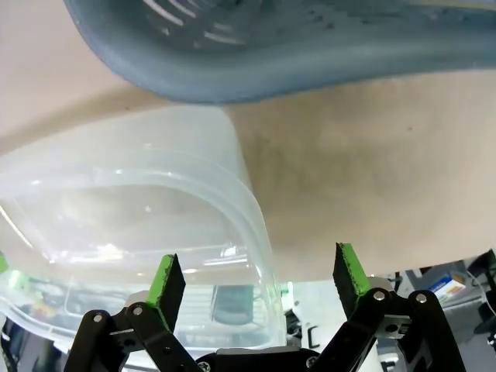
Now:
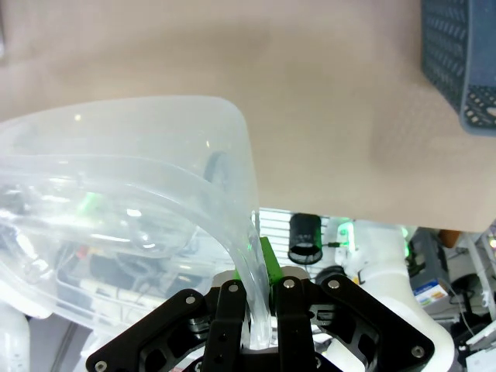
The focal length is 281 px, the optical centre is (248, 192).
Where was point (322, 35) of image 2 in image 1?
[40, 33]
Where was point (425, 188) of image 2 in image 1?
[355, 226]
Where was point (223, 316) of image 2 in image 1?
on the gripper
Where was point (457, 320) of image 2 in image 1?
[485, 300]
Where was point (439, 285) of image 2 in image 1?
[453, 280]
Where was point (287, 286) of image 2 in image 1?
on the gripper
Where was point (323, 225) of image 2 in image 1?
hidden
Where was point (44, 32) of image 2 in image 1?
out of view
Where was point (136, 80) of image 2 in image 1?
out of view
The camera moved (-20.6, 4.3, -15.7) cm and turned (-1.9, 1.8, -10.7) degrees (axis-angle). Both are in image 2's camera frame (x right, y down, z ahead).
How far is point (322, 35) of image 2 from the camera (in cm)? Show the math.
In image 1: (40, 33)
Lens distortion: too large to triangulate
Estimated depth ~ 27.8 cm
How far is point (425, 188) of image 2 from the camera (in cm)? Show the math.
In image 1: (355, 226)
Lens distortion: too large to triangulate
Estimated depth ~ 39.1 cm
